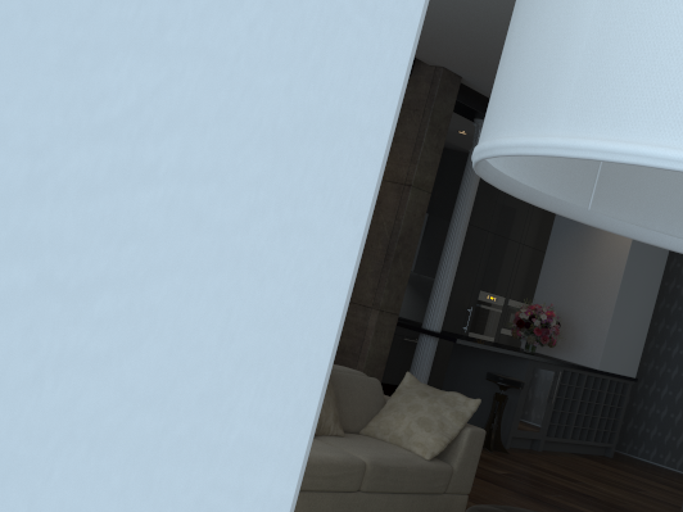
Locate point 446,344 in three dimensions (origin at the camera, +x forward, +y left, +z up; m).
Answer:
(13.64, -1.26, -1.07)

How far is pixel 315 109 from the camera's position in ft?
0.86

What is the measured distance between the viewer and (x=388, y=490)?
5683 mm

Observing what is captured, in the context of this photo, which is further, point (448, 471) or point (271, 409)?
point (448, 471)

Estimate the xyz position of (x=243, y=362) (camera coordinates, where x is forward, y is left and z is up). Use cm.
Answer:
(26, 2, -2)

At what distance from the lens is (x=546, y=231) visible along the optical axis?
48.7 feet

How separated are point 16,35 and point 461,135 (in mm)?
12192

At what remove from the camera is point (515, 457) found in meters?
10.3

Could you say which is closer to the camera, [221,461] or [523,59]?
[221,461]

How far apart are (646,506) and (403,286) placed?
9.02 ft

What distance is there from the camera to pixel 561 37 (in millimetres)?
952

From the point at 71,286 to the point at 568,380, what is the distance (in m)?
11.6

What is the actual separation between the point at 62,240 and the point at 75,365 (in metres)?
0.03

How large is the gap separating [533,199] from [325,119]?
109 centimetres

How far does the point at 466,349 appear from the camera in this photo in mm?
11330

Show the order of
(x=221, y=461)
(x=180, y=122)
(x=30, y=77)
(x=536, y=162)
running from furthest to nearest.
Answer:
(x=536, y=162) → (x=221, y=461) → (x=180, y=122) → (x=30, y=77)

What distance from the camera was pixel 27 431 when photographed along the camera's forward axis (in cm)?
22

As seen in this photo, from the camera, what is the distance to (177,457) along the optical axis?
0.82 feet

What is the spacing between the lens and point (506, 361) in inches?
434

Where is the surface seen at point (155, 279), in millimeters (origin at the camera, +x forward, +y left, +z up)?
(237, 38, -5)

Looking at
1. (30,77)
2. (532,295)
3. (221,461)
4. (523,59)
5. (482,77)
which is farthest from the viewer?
(532,295)

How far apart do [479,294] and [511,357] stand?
3.04 meters

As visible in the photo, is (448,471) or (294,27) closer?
(294,27)
